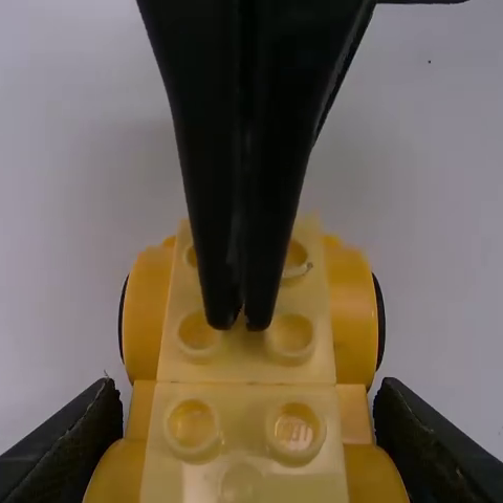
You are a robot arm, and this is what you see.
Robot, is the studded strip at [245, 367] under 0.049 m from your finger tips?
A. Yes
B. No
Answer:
A. Yes
